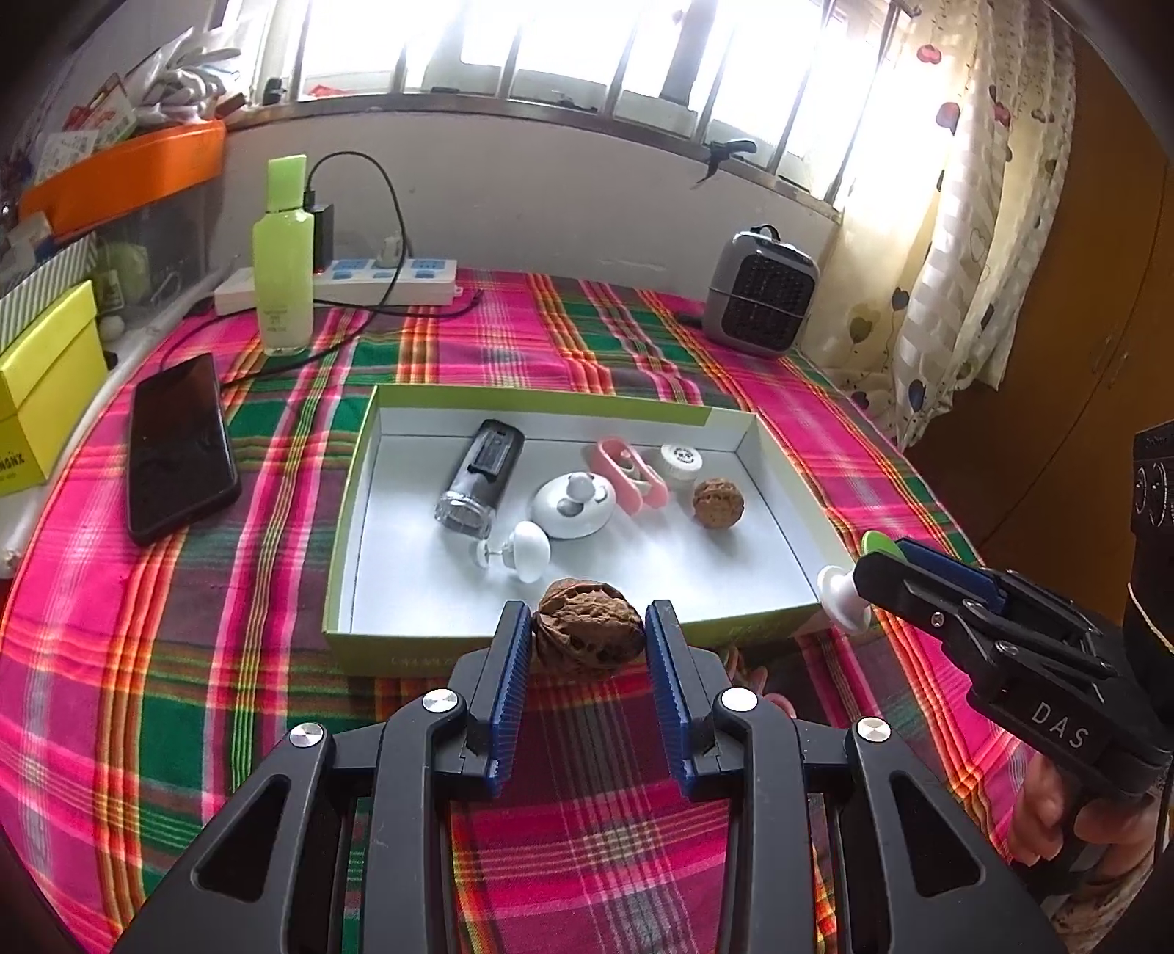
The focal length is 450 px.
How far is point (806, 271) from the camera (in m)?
0.396
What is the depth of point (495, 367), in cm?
31.7
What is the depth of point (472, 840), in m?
0.117
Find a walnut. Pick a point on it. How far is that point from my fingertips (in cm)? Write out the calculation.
Where the fingertips would meet: at (586, 616), depth: about 13.1 cm
Walnut: at (719, 505), depth: about 23.7 cm
Forward = object depth - fingertip depth = 23.7 - 13.1 = 10.6 cm
Right of the fingertips: about 7.2 cm
Down from the fingertips: about -3.2 cm
Total distance = sqrt(forward^2 + right^2 + down^2) = sqrt(10.6^2 + 7.2^2 + (-3.2)^2) = 13.2 cm
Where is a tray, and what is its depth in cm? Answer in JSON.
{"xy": [409, 601], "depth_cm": 17.5}
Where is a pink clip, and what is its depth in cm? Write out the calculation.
Position in the image: (637, 485)
Edges: (602, 439), (651, 507)
Apparent size = sqrt((651 - 602)^2 + (507 - 439)^2) = 84 px
Real size: about 4.7 cm
Depth = focal length * real size / apparent size = 450 * 4.7 / 84 = 25.2 cm
